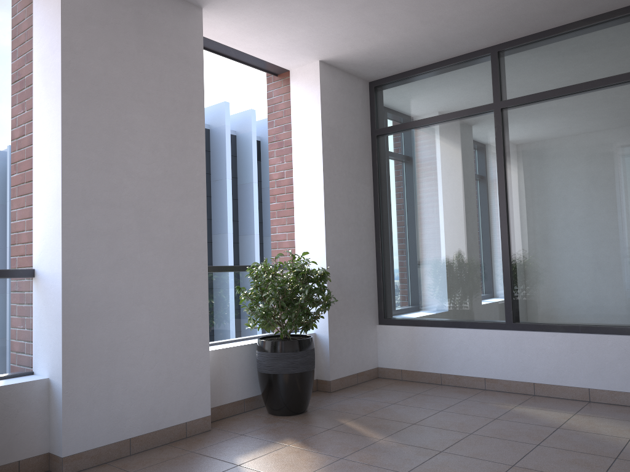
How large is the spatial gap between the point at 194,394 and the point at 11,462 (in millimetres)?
1079

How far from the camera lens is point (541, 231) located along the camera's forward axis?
4.37 meters

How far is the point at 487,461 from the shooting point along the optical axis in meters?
2.88

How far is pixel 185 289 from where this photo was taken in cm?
355

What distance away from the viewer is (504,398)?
4238 mm

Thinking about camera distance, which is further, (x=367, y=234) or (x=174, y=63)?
(x=367, y=234)

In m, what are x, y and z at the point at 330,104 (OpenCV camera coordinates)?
(0.14, -1.19, 4.91)

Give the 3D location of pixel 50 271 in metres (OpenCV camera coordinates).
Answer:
(-1.46, 0.20, 3.01)

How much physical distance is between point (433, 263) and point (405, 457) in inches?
89.4

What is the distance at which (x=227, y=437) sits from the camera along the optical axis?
3.47m

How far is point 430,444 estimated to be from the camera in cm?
319

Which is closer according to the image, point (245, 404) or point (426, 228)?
point (245, 404)

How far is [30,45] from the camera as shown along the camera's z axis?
326 cm

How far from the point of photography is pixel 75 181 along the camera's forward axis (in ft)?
9.94

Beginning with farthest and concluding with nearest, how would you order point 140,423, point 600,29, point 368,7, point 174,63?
1. point 600,29
2. point 368,7
3. point 174,63
4. point 140,423

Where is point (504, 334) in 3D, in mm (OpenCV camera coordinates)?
(1553, 803, 4463)

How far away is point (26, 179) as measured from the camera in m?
3.24

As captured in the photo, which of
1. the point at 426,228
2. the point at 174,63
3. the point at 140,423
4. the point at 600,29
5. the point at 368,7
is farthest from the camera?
the point at 426,228

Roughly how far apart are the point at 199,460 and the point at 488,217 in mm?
3006

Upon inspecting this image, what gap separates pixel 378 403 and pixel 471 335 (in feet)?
3.44

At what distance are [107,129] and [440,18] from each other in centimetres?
254

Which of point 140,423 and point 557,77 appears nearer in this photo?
point 140,423

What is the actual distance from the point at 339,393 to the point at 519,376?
147 cm
